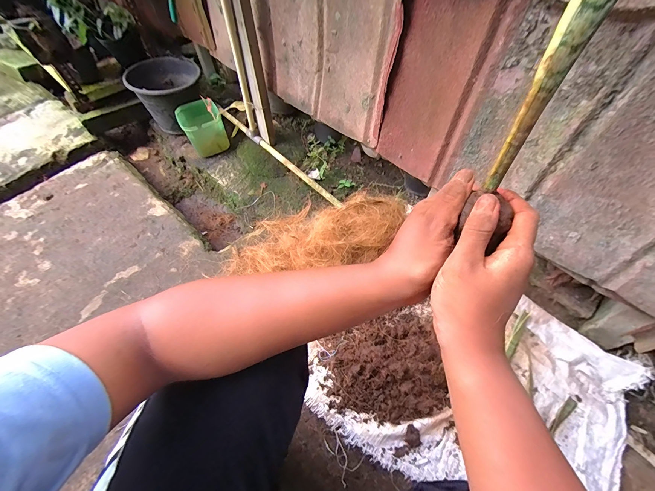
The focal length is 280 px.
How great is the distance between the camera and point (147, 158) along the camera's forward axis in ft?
4.297

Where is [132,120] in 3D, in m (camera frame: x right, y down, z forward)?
(-0.867, -0.555, 1.249)

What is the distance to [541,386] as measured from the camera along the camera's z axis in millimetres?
694

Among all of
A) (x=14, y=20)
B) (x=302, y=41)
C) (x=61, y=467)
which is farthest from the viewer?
(x=14, y=20)

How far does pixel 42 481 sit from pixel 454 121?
0.732 metres

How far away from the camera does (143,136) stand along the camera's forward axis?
1.292 m

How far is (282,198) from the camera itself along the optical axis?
1.005 meters

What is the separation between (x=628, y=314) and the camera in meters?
0.644

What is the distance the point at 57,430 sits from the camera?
0.635ft

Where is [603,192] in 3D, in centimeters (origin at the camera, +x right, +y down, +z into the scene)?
(47.7, -9.2, 48.6)

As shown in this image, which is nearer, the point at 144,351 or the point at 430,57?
the point at 144,351

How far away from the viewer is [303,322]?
0.257 meters

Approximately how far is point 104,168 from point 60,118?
45.9 centimetres

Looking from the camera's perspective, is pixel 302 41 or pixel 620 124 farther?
pixel 302 41

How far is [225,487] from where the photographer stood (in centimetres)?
32.0

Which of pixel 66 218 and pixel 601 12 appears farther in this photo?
pixel 66 218

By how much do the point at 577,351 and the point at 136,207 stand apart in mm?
1408

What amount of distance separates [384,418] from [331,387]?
0.138 m

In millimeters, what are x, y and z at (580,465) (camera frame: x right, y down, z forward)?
(547, 476, 610)

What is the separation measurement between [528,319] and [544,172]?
0.431m

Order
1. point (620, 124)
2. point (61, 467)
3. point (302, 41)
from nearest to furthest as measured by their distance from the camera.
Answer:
point (61, 467)
point (620, 124)
point (302, 41)

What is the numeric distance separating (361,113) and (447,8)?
0.293 meters

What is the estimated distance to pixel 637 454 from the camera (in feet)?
2.047
